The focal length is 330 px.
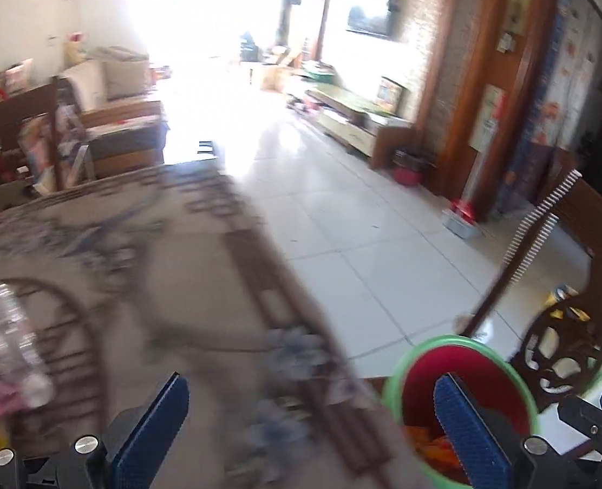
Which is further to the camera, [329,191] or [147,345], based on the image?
[329,191]

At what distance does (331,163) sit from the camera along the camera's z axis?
101.77 inches

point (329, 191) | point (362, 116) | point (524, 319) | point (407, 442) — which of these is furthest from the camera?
point (362, 116)

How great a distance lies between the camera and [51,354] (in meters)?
0.274

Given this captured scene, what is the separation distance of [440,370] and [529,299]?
1.555 metres

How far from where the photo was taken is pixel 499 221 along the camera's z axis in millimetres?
2225

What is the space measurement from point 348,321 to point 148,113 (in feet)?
5.545

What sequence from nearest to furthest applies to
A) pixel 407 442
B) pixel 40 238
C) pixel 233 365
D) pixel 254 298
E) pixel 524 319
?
pixel 407 442, pixel 233 365, pixel 254 298, pixel 40 238, pixel 524 319

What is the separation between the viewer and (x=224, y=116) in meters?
3.373

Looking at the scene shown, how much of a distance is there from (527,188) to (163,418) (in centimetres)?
297.6

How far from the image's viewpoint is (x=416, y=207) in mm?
2177

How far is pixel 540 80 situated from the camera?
1.529m

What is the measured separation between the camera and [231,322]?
342 millimetres

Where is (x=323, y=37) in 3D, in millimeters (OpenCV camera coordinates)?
(244, -2525, 3469)

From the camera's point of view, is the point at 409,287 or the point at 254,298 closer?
the point at 254,298

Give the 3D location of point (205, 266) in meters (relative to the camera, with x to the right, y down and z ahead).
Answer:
(-0.120, 0.026, 0.408)

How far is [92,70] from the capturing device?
2.236m

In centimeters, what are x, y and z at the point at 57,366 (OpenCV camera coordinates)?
(-26.1, 11.8, 26.4)

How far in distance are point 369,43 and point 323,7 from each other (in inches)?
40.25

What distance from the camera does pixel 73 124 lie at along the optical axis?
1501mm

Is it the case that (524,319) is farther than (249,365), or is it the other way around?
(524,319)

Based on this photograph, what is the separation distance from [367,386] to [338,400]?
0.123ft

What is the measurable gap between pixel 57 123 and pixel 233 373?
0.896m
